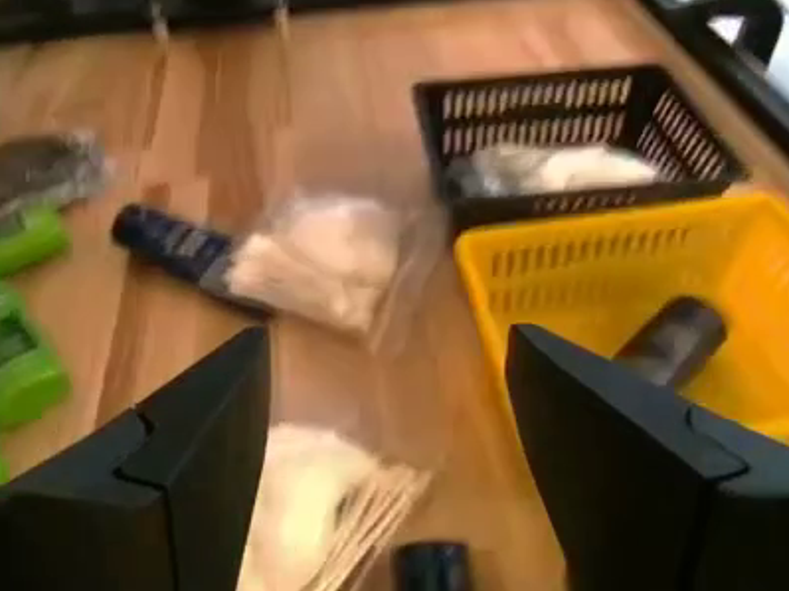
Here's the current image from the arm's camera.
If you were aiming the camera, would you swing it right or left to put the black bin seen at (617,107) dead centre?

right

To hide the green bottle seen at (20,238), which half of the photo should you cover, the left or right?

left

